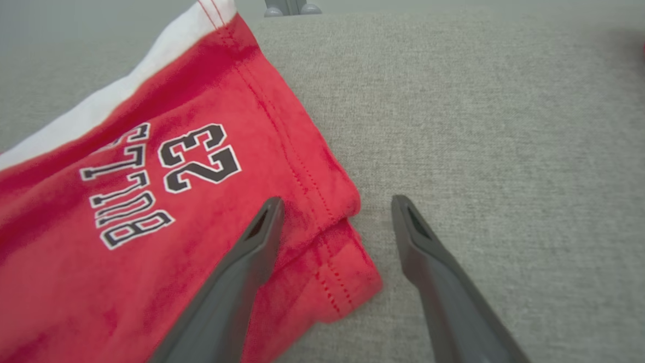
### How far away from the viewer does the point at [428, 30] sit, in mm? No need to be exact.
186 mm

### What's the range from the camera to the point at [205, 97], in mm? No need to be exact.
147 mm

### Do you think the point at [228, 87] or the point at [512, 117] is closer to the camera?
The point at [512, 117]

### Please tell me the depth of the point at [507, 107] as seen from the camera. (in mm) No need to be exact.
134 mm

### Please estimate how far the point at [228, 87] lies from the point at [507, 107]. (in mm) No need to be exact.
149 mm

